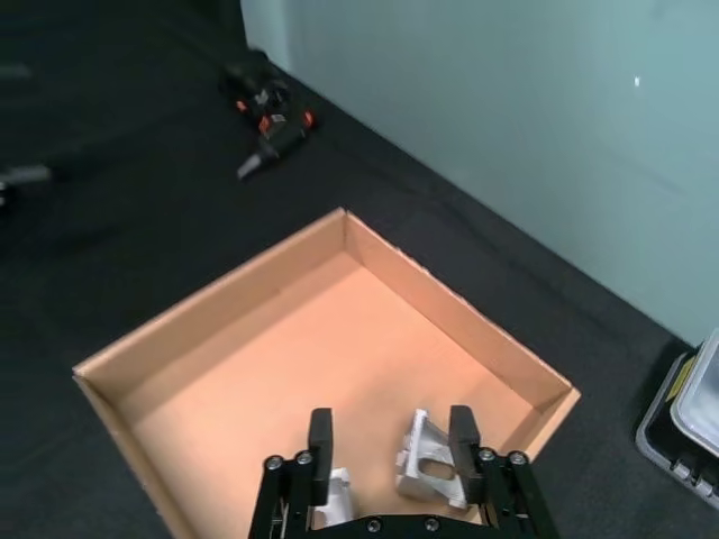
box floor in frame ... Yep
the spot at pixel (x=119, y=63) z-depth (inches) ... 20.7
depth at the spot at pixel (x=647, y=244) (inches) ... 23.1
